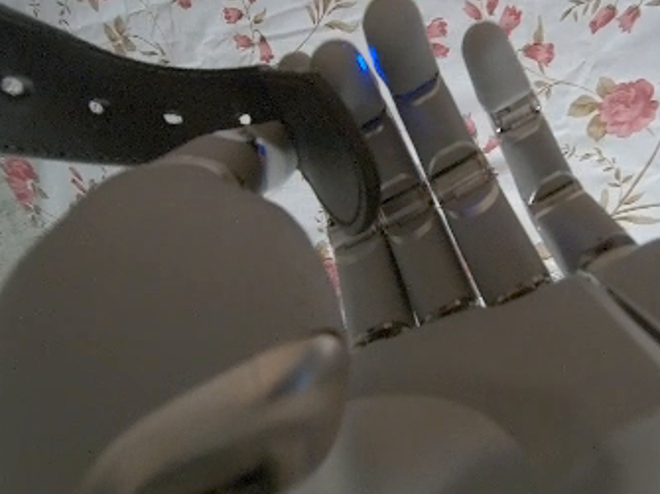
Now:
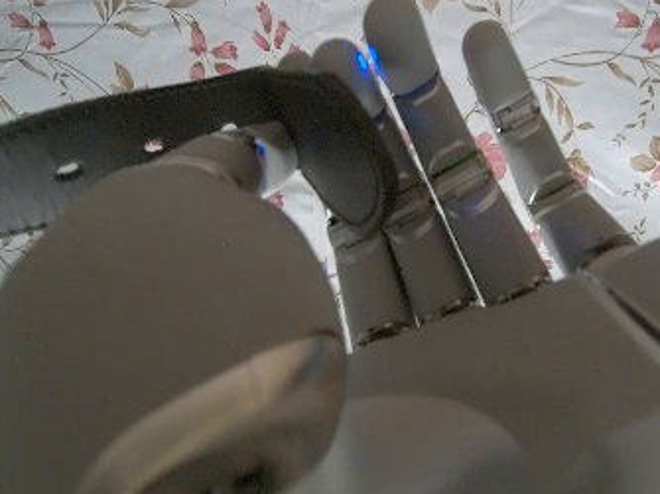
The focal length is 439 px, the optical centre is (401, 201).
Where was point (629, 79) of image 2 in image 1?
out of view
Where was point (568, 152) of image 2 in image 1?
out of view
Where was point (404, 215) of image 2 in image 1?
moved
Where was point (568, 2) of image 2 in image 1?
out of view
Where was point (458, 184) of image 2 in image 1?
moved
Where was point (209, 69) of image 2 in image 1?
hidden
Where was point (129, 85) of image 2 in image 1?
hidden
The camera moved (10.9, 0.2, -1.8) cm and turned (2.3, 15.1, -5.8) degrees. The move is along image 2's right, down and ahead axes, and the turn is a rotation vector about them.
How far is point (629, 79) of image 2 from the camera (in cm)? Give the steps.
In image 1: out of view, so can't triangulate
Depth by eye ≈ 41.4 cm
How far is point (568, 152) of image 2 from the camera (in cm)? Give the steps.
In image 1: out of view, so can't triangulate
Depth by eye ≈ 44.1 cm
